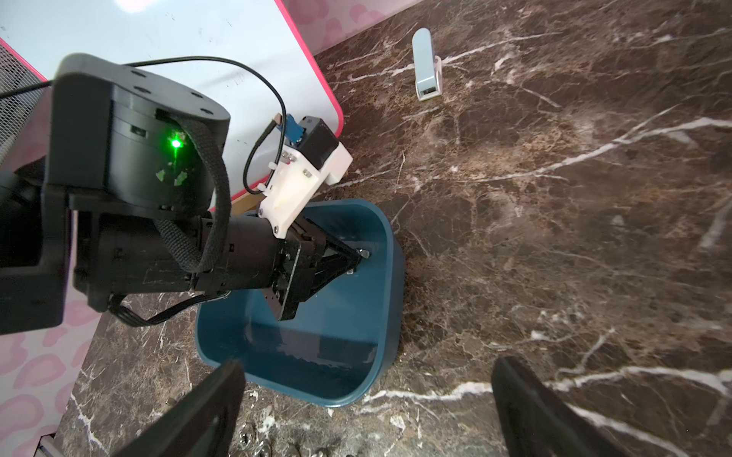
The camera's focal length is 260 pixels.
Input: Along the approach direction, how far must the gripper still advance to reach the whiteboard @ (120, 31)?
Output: Approximately 0.246 m.
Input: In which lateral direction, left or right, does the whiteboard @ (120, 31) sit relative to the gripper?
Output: Left.
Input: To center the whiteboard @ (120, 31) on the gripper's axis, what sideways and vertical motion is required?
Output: 0.245 m left; 0.140 m up.
